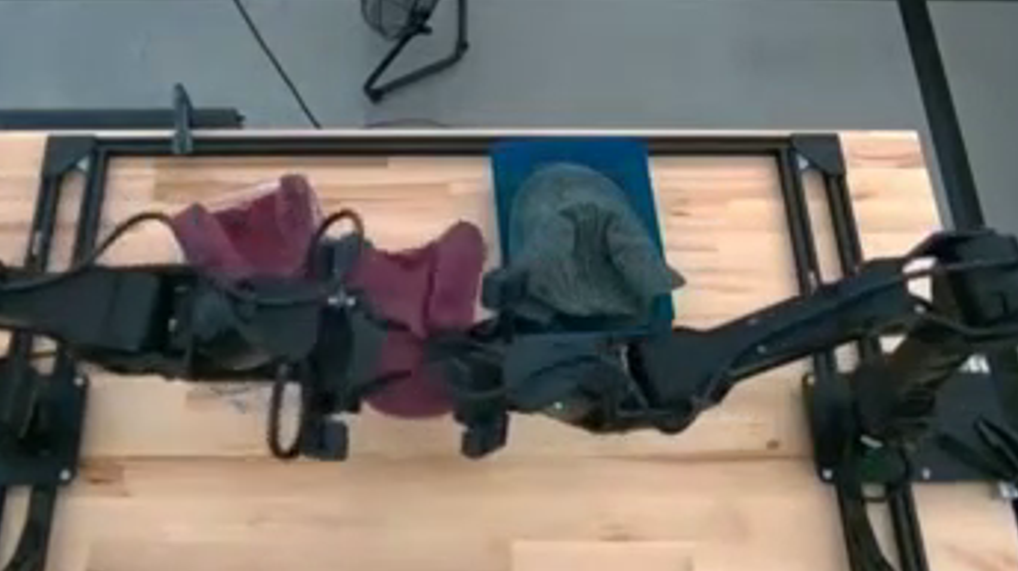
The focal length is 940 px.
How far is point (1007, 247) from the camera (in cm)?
67.9
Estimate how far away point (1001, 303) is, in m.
0.664
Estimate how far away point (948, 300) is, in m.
0.713
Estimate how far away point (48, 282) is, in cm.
67.5
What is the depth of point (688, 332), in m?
0.767
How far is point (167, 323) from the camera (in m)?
0.695
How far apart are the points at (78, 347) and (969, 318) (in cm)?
64.1
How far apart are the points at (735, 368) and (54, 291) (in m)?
0.514
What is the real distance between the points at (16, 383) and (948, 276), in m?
0.815
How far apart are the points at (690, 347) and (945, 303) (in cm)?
19.3
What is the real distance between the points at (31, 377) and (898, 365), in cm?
82.1
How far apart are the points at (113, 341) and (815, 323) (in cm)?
51.0
